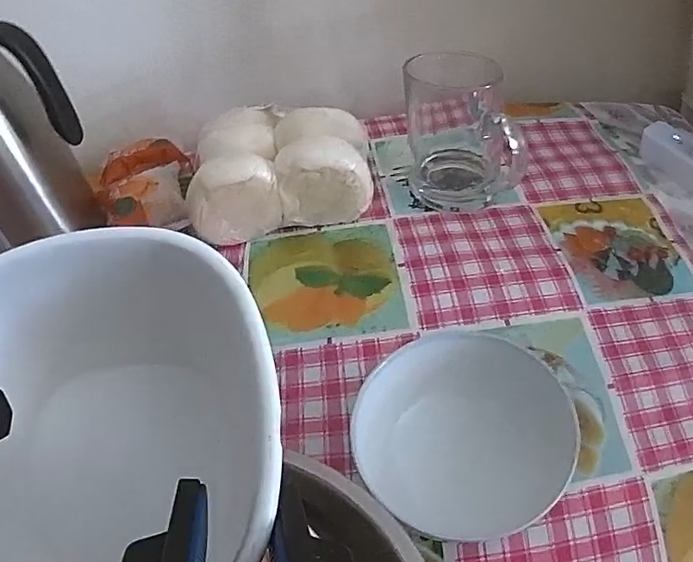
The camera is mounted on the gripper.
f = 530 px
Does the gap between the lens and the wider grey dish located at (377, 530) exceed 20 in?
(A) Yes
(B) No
(B) No
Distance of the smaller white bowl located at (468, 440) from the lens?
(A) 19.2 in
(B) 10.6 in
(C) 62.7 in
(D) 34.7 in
(B) 10.6 in
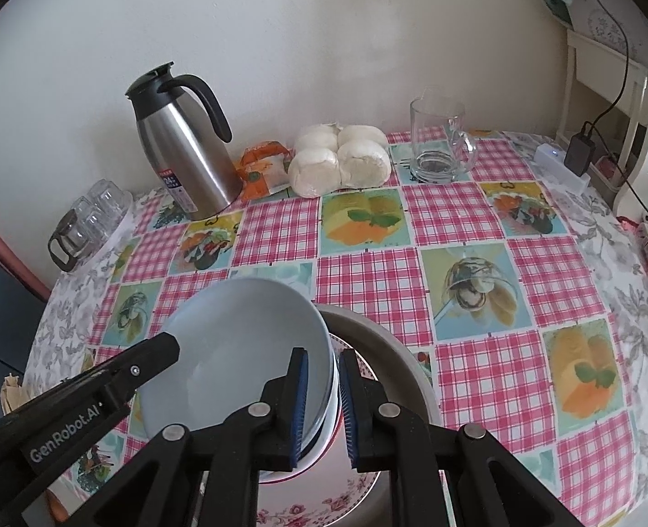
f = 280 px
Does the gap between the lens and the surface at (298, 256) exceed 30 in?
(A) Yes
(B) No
(B) No
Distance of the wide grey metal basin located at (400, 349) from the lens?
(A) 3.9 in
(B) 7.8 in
(B) 7.8 in
